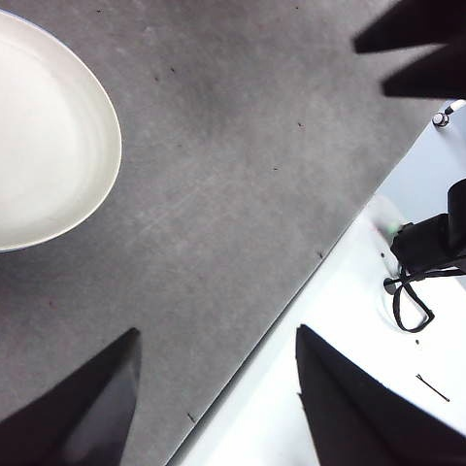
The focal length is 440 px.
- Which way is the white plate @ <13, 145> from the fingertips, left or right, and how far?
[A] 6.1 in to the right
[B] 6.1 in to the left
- B
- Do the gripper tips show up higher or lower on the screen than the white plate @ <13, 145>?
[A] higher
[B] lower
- B
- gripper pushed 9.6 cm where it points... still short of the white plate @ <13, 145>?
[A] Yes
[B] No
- A
